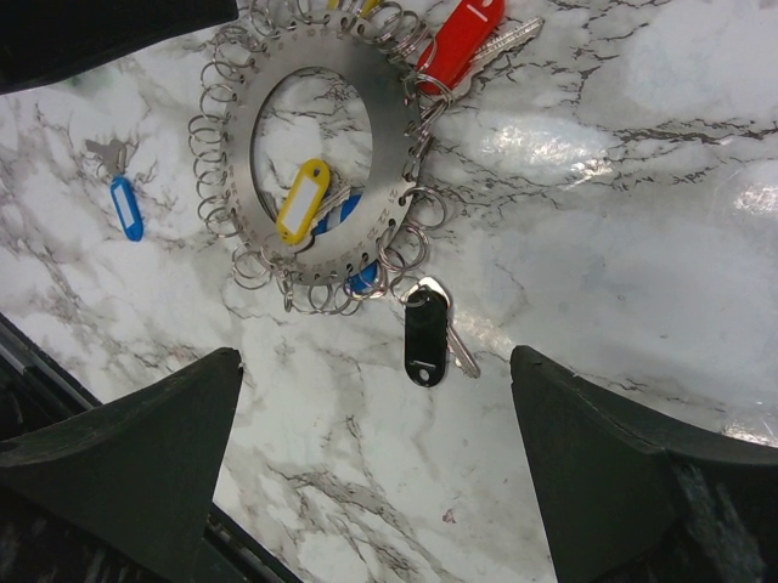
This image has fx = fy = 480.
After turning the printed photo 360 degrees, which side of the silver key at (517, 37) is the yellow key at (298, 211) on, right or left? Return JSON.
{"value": "left"}

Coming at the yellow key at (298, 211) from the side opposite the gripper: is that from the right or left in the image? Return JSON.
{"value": "left"}

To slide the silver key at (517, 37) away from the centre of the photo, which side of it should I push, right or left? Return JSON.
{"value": "left"}

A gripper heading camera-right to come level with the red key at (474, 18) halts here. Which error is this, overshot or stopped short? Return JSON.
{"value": "stopped short"}

